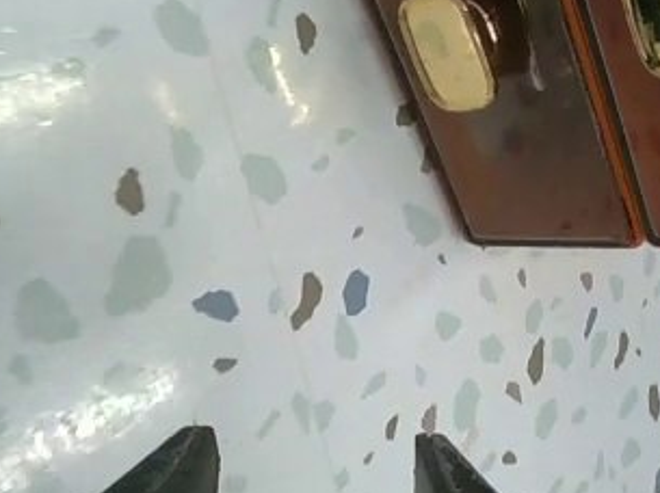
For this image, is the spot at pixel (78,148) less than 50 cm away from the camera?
Yes.

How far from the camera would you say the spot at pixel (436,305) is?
31.9 cm.

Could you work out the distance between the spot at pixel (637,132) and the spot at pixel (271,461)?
15.1 cm.

